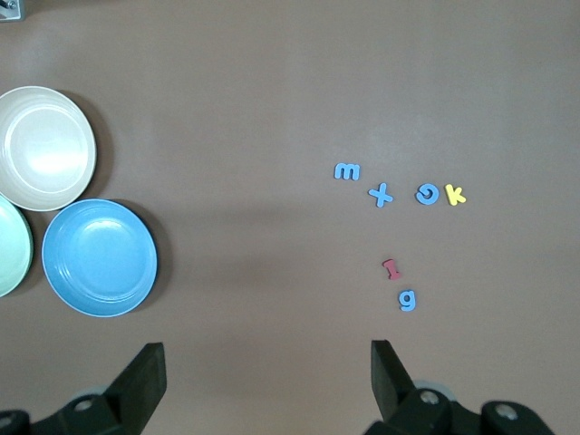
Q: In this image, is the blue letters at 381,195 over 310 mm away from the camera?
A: Yep
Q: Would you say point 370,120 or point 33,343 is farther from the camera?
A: point 33,343
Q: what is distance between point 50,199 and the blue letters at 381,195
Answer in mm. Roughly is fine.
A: 546
